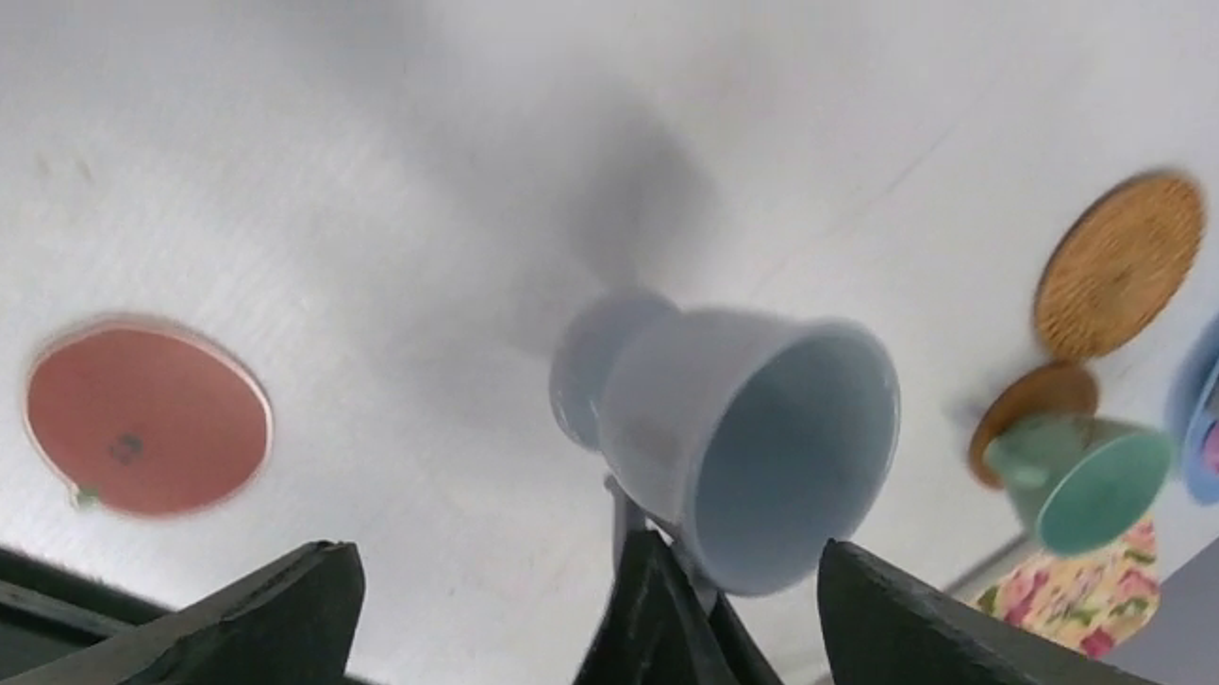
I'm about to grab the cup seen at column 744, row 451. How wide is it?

It measures about 8.1cm.

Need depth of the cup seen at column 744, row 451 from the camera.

Depth: 27.9cm.

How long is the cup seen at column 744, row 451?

It's about 11.7cm long.

